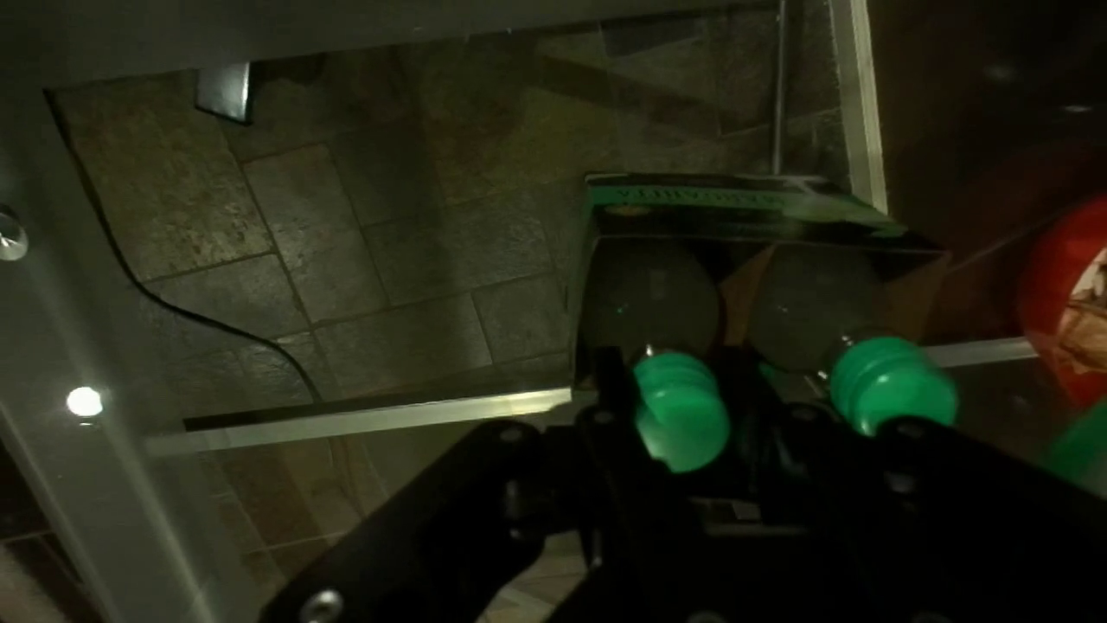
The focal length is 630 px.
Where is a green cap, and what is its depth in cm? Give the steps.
Location: (681, 420)
Opposite edges: (660, 355), (698, 468)
Apparent size = sqrt((698 - 660)^2 + (468 - 355)^2) = 119 px
True size ≈ 2.9 cm
Depth = focal length * true size / apparent size = 630 * 2.9 / 119 = 15.4 cm
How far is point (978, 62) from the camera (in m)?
0.37
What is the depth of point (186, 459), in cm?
39.3
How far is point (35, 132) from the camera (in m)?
0.30
